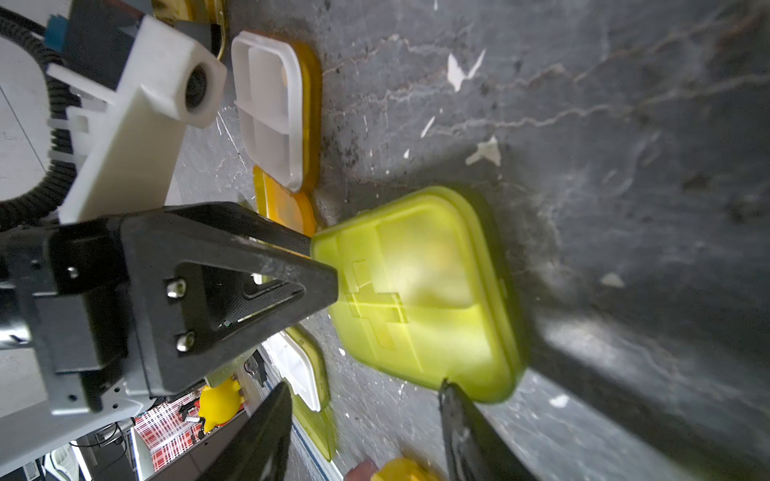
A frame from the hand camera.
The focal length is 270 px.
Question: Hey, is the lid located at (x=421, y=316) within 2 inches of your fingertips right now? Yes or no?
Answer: yes

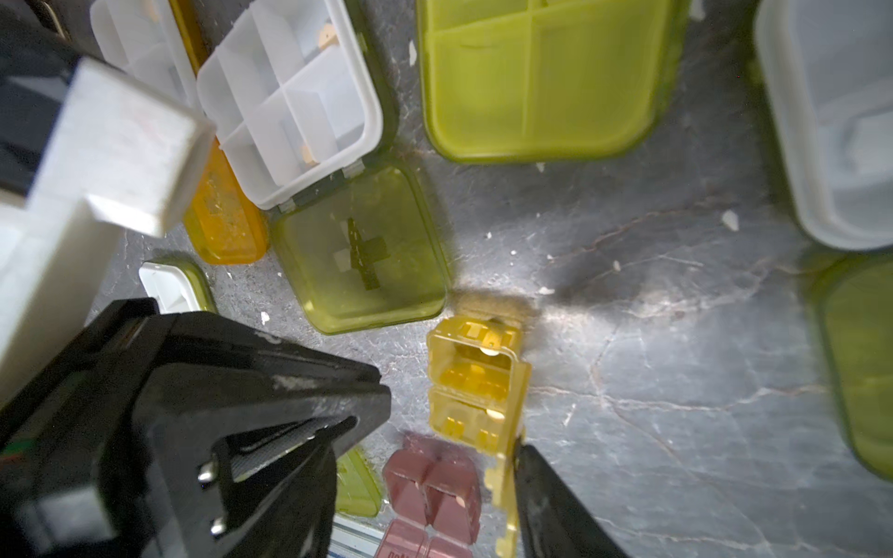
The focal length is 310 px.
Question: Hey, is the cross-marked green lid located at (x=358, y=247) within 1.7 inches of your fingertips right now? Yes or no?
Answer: no

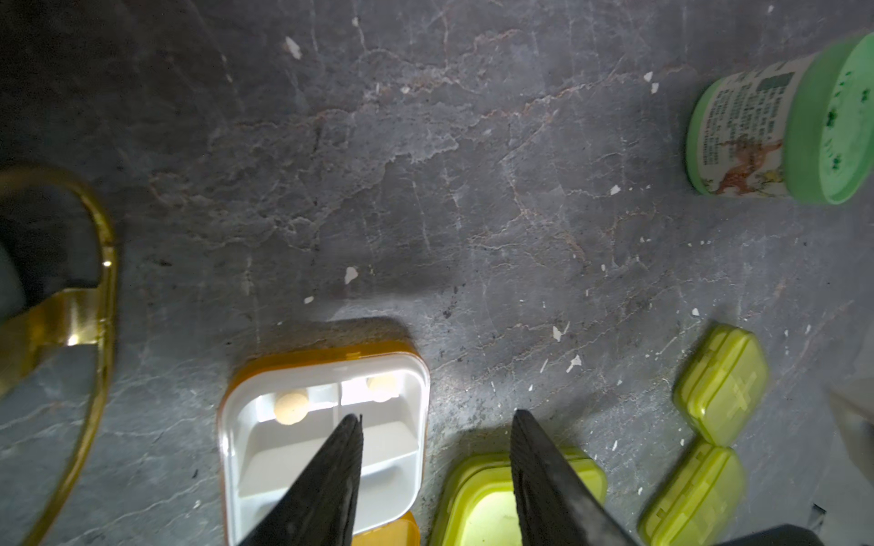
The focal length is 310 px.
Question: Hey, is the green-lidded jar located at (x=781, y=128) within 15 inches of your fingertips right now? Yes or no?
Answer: yes

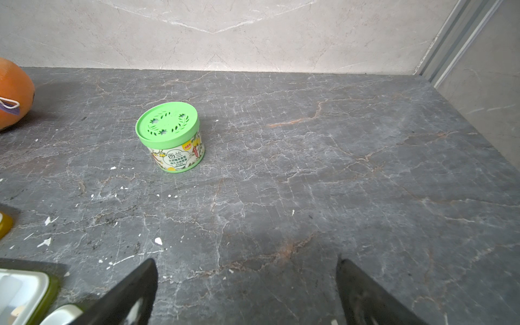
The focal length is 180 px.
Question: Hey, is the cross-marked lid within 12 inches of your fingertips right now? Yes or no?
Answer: yes

